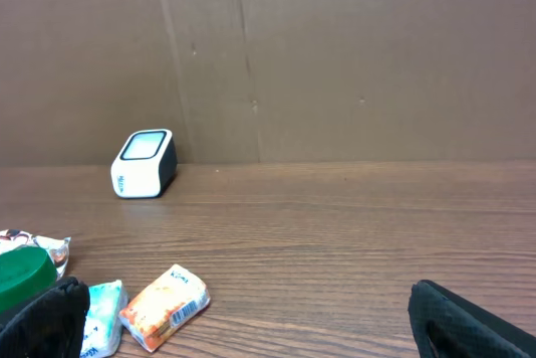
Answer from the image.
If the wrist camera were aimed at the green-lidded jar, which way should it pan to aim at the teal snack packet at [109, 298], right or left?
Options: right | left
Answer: right
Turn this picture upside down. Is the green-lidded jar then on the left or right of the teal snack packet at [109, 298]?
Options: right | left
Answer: right
